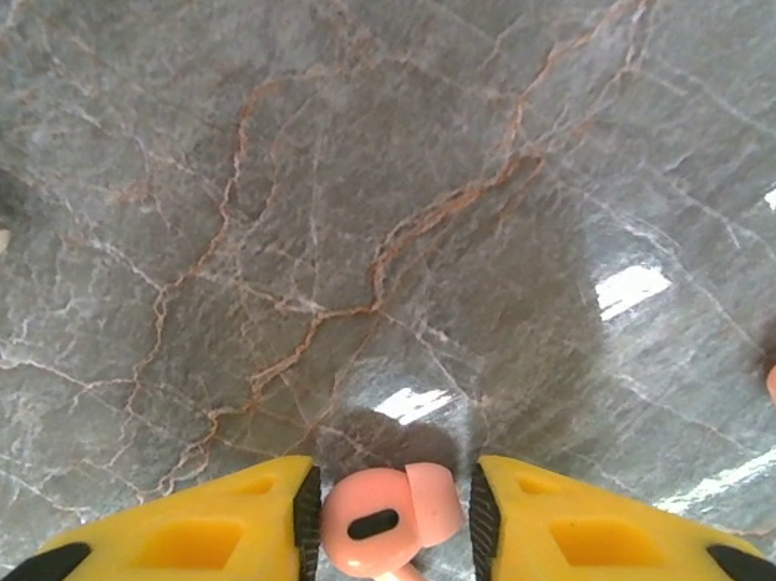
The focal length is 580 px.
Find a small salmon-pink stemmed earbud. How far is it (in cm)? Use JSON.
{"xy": [382, 513], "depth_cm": 9.0}
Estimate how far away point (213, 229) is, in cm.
8.1
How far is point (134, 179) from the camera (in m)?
0.078
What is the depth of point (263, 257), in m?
0.082
